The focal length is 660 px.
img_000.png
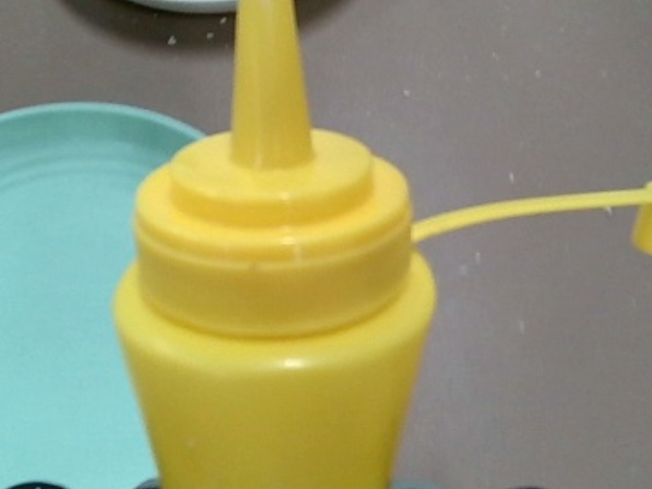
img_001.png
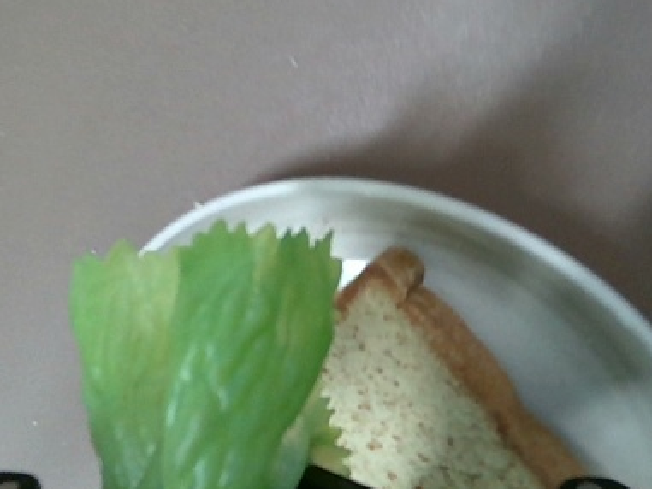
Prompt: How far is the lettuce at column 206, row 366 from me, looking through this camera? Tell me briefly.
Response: Depth: 109 mm.

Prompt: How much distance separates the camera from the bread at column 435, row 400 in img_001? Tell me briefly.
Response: Its depth is about 175 mm.

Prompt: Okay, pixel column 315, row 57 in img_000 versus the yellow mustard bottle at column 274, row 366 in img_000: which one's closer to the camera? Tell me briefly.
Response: That's the yellow mustard bottle at column 274, row 366 in img_000.

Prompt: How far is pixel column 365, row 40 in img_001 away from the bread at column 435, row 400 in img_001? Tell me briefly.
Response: Approximately 97 mm.

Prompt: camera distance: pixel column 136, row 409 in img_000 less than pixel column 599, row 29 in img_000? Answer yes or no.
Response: Yes

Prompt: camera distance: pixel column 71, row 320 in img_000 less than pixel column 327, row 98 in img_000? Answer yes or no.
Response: Yes

